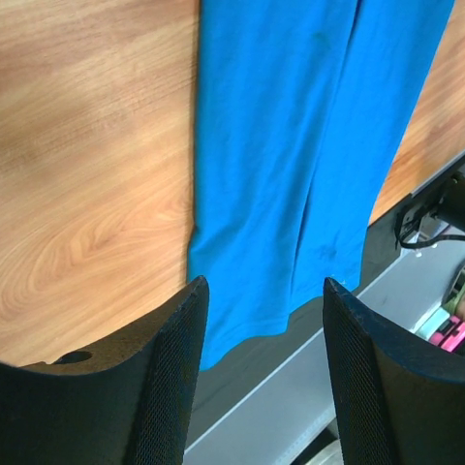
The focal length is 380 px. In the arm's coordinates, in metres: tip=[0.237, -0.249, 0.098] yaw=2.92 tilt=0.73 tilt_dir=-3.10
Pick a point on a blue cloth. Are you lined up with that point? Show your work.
Blue cloth: at (311, 84)
Where the gripper would land, going straight down: (152, 188)
Gap right in the image ≈ 0.112 m
Gap up in the image ≈ 0.034 m
Image right, in the arm's axes = (cos(yaw), sin(yaw)) = (cos(2.92), sin(2.92)) = (-0.976, 0.220)
Image up, in the arm's axes = (-sin(yaw), cos(yaw)) = (-0.220, -0.976)
Move = gap right * image right + gap up * image up = 0.112 * (-0.976, 0.220) + 0.034 * (-0.220, -0.976) = (-0.117, -0.009) m
Target = tip + move = (0.237, -0.249) + (-0.117, -0.009) = (0.120, -0.258) m
Distance to move = sqrt((-0.117)^2 + (-0.009)^2) = 0.117 m
Lined up (within 0.02 m)? 0.117 >= 0.02, so no
